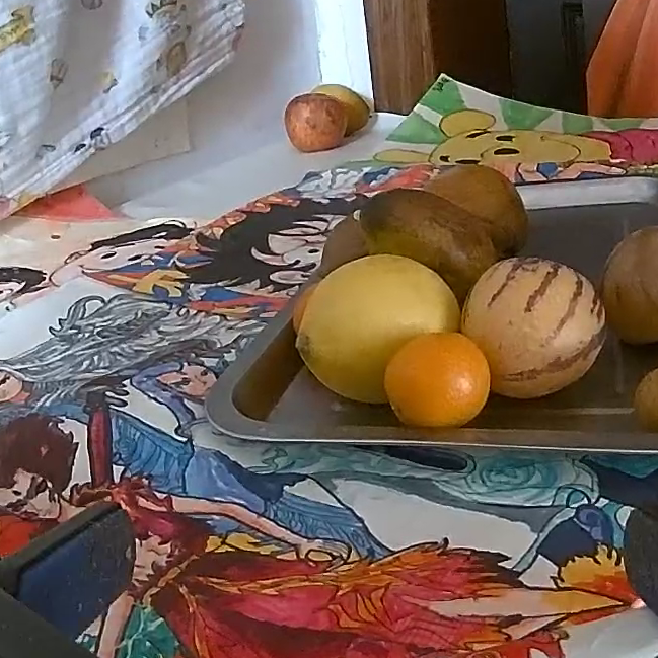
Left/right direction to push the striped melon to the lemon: left.
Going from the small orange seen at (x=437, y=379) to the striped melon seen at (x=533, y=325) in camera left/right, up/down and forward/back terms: 3.3 cm right, 1.7 cm up and 1.1 cm forward.
